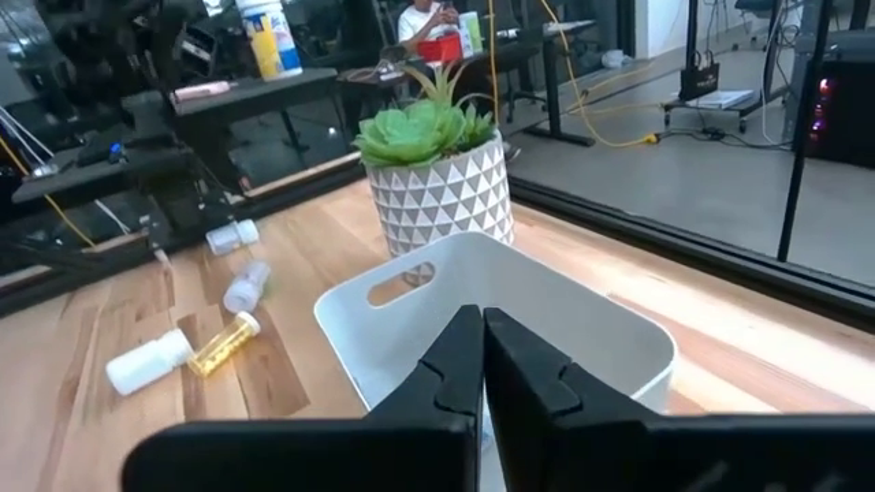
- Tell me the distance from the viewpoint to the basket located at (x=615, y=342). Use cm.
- roughly 25.2 centimeters
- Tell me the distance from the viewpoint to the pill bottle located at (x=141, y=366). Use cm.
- roughly 37.9 centimeters
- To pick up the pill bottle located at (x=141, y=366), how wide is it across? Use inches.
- roughly 1.3 inches
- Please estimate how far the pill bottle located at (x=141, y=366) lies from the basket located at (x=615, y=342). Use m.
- roughly 0.384 meters
